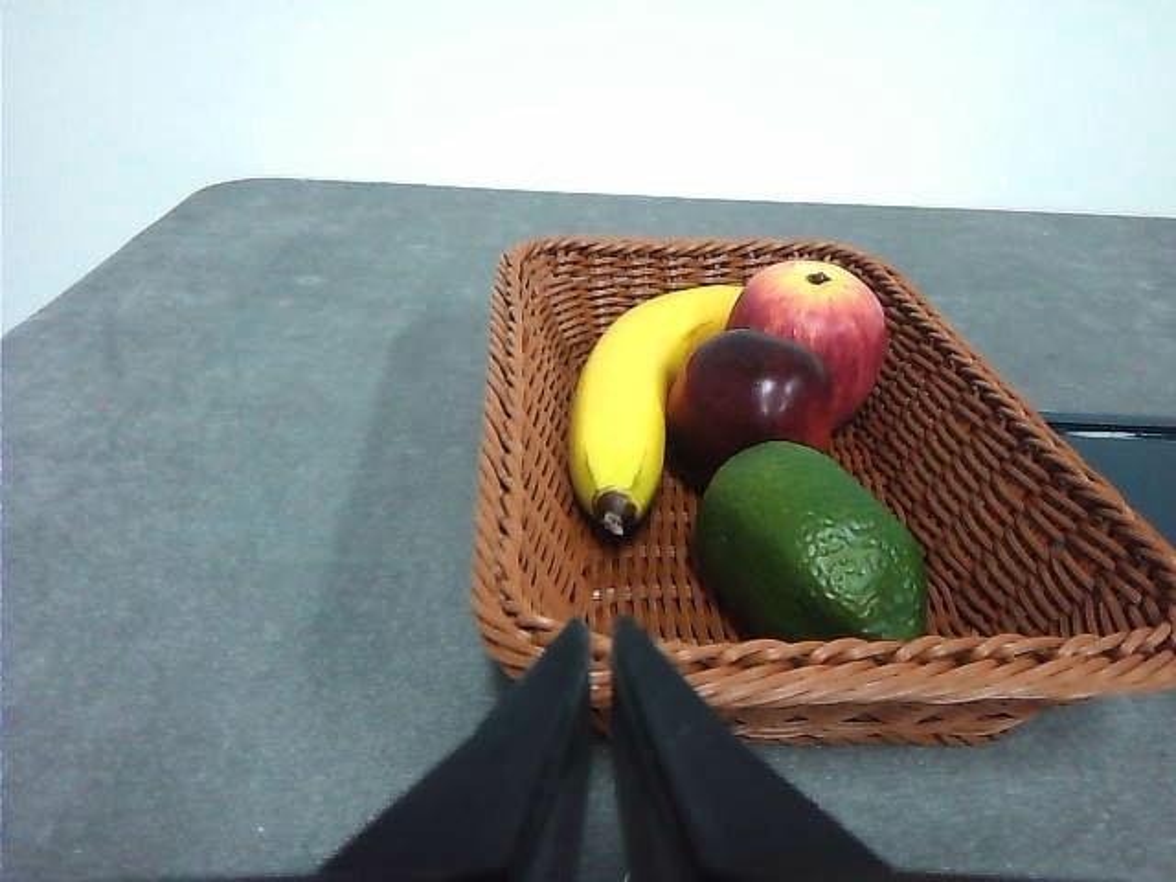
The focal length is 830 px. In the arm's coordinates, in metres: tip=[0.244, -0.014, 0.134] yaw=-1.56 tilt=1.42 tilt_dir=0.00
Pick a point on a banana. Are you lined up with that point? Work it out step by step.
Banana: pixel (627, 395)
Going straight down, the gripper lands: below the image
Offset right in the image ~ 0.011 m
Offset up in the image ~ 0.195 m
Image right, in the arm's axes = (cos(yaw), sin(yaw)) = (cos(-1.56), sin(-1.56)) = (0.011, -1.000)
Image up, in the arm's axes = (-sin(yaw), cos(yaw)) = (1.000, 0.011)
Move = offset right * image right + offset up * image up = 0.011 * (0.011, -1.000) + 0.195 * (1.000, 0.011) = (0.195, -0.009) m
Target = tip + move = (0.244, -0.014) + (0.195, -0.009) = (0.439, -0.023) m
Distance to move = sqrt(0.195**2 + (-0.009)**2) = 0.195 m
Lined up (within 0.02 m)? 0.195 >= 0.02, so no
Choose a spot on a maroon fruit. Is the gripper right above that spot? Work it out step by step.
Maroon fruit: pixel (750, 392)
Going straight down, the gripper lands: below the image
Offset right in the image ~ 0.055 m
Offset up in the image ~ 0.181 m
Image right, in the arm's axes = (cos(yaw), sin(yaw)) = (cos(-1.56), sin(-1.56)) = (0.011, -1.000)
Image up, in the arm's axes = (-sin(yaw), cos(yaw)) = (1.000, 0.011)
Move = offset right * image right + offset up * image up = 0.055 * (0.011, -1.000) + 0.181 * (1.000, 0.011) = (0.182, -0.053) m
Target = tip + move = (0.244, -0.014) + (0.182, -0.053) = (0.426, -0.067) m
Distance to move = sqrt(0.182**2 + (-0.053)**2) = 0.190 m
Lined up (within 0.02 m)? 0.190 >= 0.02, so no
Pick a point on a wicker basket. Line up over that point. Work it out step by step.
Wicker basket: pixel (1031, 550)
Going straight down, the gripper lands: below the image
Offset right in the image ~ 0.139 m
Offset up in the image ~ 0.124 m
Image right, in the arm's axes = (cos(yaw), sin(yaw)) = (cos(-1.56), sin(-1.56)) = (0.011, -1.000)
Image up, in the arm's axes = (-sin(yaw), cos(yaw)) = (1.000, 0.011)
Move = offset right * image right + offset up * image up = 0.139 * (0.011, -1.000) + 0.124 * (1.000, 0.011) = (0.126, -0.138) m
Target = tip + move = (0.244, -0.014) + (0.126, -0.138) = (0.370, -0.152) m
Distance to move = sqrt(0.126**2 + (-0.138)**2) = 0.187 m
Lined up to begin with (within 0.02 m)? 0.187 >= 0.02, so no
